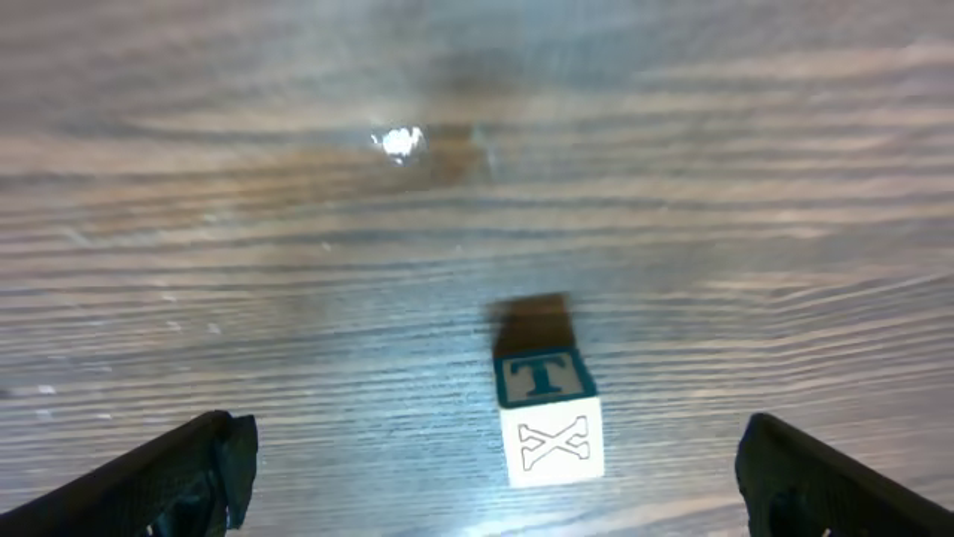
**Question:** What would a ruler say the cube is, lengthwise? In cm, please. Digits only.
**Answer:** 4.1

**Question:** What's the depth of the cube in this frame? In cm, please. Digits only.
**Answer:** 14.0

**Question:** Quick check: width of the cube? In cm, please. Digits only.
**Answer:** 2.9

